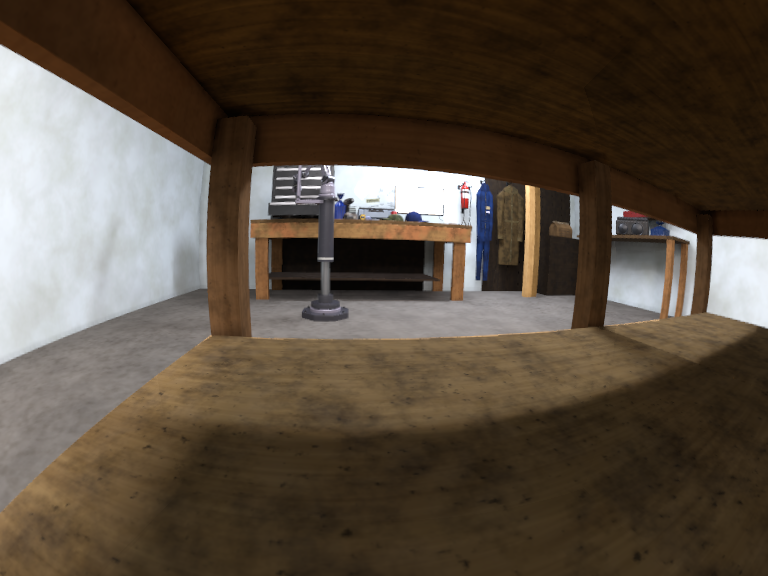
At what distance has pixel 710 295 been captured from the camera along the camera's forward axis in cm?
170.3

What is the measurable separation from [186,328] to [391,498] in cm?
196.4

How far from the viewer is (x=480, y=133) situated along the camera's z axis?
0.775 metres

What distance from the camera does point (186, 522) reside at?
154 millimetres

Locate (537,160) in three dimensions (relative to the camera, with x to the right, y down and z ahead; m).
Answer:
(0.497, -0.413, 0.810)

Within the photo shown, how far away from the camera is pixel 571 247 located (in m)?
3.588

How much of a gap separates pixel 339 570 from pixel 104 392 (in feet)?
4.007

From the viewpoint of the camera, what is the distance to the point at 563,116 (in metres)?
0.586

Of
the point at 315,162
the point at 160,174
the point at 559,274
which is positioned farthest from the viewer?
the point at 559,274

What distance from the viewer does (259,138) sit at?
2.284 feet

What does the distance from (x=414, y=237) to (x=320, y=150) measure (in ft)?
7.306

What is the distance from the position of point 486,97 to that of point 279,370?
2.452ft

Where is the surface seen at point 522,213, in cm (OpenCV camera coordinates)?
(190.4, -102.4, 368.6)

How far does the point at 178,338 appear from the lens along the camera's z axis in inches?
57.50

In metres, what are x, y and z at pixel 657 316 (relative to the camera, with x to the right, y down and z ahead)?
(2.990, 0.312, 2.253)

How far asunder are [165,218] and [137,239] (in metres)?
0.541

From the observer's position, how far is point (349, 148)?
735 mm

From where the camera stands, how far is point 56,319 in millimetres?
1049

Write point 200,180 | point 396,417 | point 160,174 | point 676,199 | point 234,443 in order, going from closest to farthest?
point 234,443, point 396,417, point 676,199, point 160,174, point 200,180

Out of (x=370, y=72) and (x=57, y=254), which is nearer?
(x=370, y=72)

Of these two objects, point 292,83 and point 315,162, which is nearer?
point 292,83

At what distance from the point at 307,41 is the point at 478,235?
3531mm

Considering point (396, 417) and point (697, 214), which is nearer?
point (396, 417)
